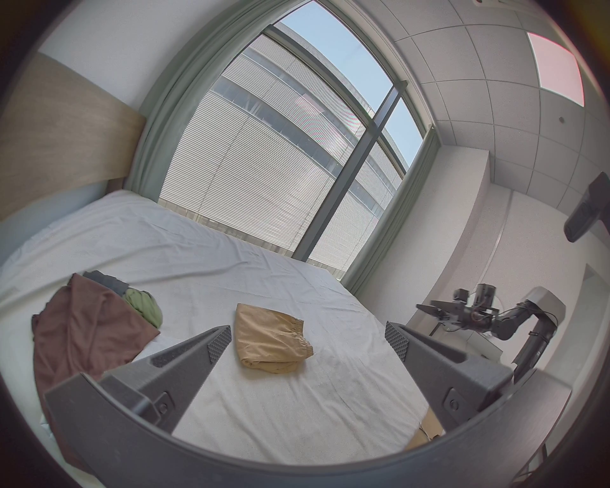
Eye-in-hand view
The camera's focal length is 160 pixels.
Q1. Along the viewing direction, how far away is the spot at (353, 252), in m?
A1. 2.018 m

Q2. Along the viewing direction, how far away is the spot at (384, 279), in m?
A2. 2.037 m

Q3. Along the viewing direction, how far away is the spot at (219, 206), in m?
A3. 1.182 m

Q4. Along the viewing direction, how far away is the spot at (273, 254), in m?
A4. 1.340 m

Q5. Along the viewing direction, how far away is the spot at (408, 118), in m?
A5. 1.716 m

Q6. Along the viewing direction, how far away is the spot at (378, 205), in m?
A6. 1.953 m

